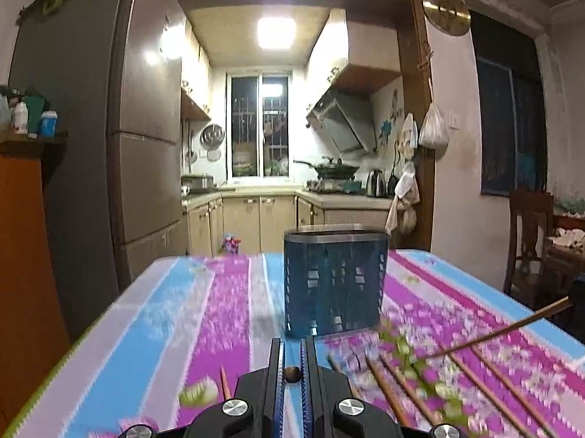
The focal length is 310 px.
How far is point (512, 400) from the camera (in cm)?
26.1
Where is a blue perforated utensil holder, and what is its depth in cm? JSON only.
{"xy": [335, 265], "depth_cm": 39.7}
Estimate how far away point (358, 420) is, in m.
0.074
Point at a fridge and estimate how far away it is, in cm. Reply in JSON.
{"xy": [89, 52], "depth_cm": 70.3}
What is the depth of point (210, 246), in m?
2.481
